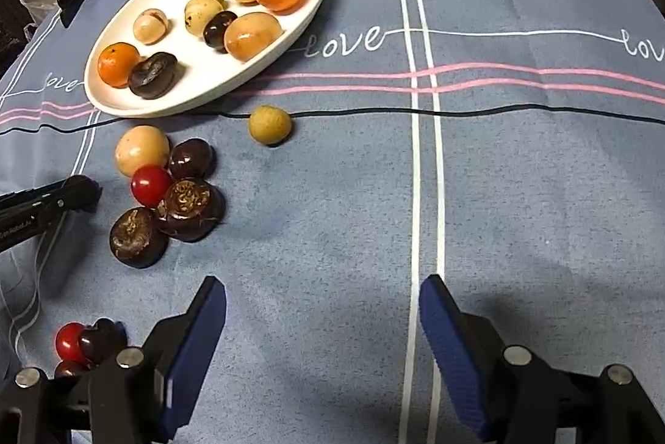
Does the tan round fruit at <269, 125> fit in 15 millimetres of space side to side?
no
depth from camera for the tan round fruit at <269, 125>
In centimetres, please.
23.6 centimetres
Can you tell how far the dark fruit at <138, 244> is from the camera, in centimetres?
22.1 centimetres
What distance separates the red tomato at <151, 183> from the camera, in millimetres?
234 millimetres
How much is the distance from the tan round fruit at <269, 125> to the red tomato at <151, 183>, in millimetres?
89 millimetres
